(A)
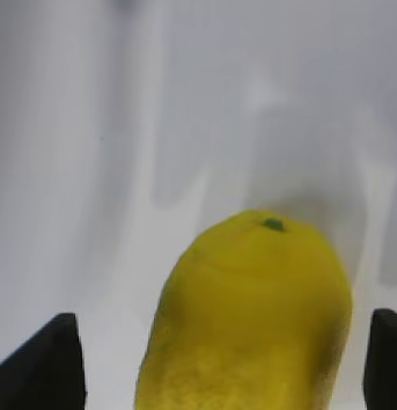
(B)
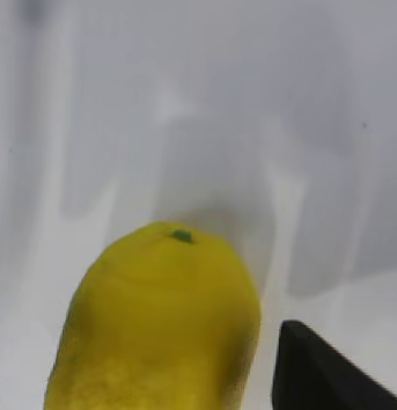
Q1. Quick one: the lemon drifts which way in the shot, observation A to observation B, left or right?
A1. Left

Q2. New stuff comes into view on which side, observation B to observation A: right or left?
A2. Left

